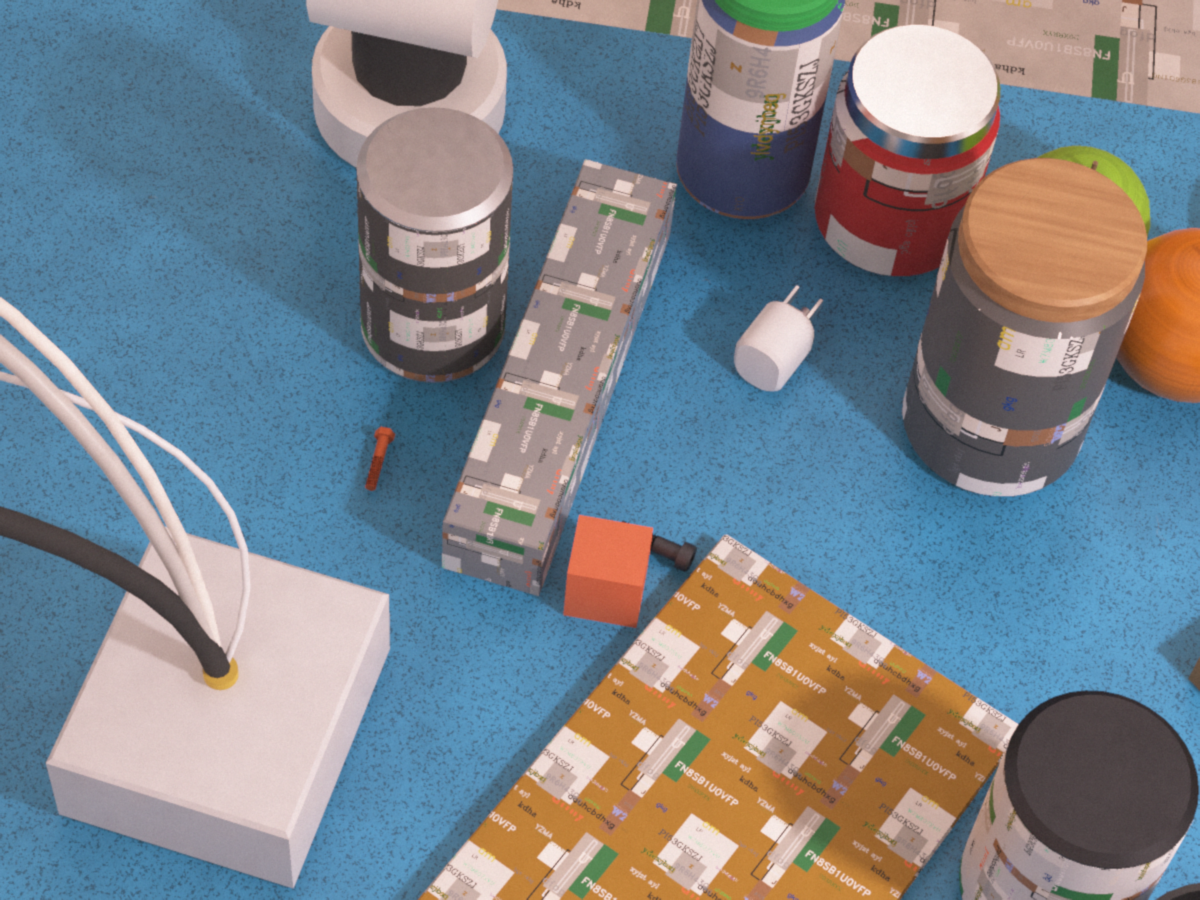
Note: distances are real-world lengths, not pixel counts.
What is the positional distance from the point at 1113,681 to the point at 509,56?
430 mm

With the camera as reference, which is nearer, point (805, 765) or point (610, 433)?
point (805, 765)

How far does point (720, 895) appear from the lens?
1098 mm

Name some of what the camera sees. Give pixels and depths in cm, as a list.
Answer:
- plug (775, 343): 121.9 cm
- can (1082, 804): 101.9 cm

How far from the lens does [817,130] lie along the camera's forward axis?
4.140ft

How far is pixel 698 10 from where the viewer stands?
1.204 metres

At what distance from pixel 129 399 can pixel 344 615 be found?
17.8 centimetres

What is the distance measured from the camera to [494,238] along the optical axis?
3.805 ft

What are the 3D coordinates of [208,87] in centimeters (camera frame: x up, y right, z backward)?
(17.5, -18.9, -131.9)

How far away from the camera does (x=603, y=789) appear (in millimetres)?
1120

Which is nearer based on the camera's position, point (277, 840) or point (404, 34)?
point (277, 840)

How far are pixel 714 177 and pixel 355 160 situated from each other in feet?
0.559

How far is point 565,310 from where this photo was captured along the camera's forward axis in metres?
1.211

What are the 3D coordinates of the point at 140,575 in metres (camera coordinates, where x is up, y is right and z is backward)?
(-0.048, -0.175, -1.039)

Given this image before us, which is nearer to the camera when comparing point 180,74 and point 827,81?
point 827,81

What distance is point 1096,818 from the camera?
1016mm

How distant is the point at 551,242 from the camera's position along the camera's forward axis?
1.281 meters

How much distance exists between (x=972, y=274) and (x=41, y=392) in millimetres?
378
